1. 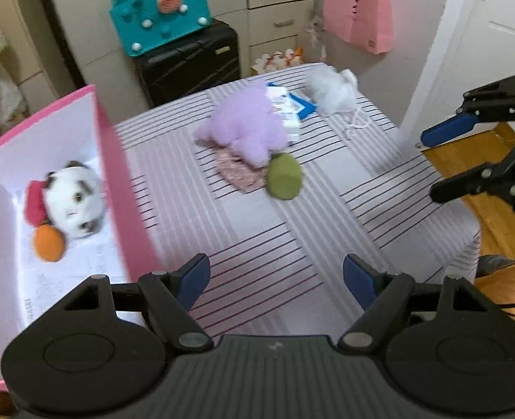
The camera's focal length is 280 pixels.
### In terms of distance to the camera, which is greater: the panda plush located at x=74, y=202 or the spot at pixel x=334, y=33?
the spot at pixel x=334, y=33

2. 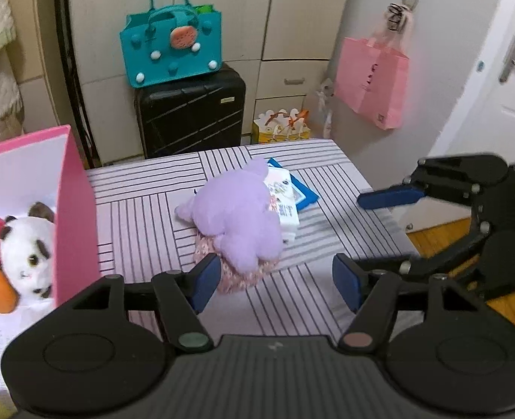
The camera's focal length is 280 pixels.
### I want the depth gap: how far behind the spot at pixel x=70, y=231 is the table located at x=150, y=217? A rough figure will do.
about 120 millimetres

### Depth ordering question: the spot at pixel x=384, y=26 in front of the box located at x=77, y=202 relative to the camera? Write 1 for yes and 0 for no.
0

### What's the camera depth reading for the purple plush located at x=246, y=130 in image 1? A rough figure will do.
about 275 millimetres

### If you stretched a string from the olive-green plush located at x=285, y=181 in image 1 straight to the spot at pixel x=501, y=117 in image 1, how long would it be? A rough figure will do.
about 223 millimetres

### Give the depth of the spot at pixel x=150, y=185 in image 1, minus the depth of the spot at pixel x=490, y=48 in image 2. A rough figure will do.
-138 millimetres

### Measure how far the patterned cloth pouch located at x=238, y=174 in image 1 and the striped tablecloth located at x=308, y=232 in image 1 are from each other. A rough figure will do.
about 96 millimetres

